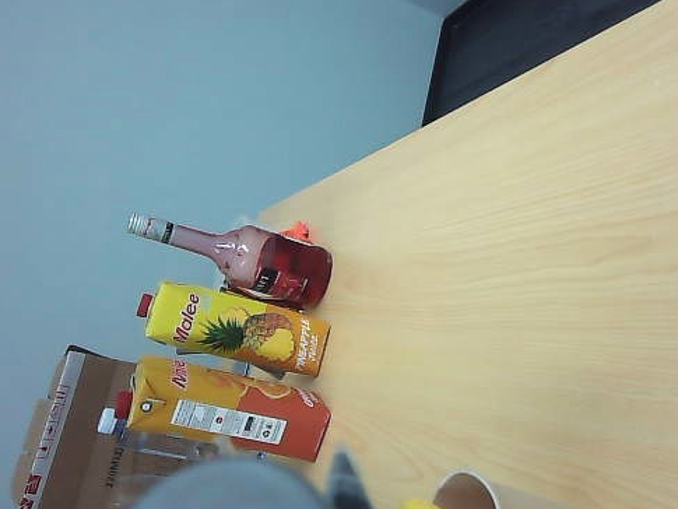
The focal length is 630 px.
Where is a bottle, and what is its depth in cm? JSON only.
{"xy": [250, 259], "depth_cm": 88.0}
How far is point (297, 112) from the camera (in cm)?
194.1
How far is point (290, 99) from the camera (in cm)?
193.3
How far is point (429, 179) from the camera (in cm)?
72.7
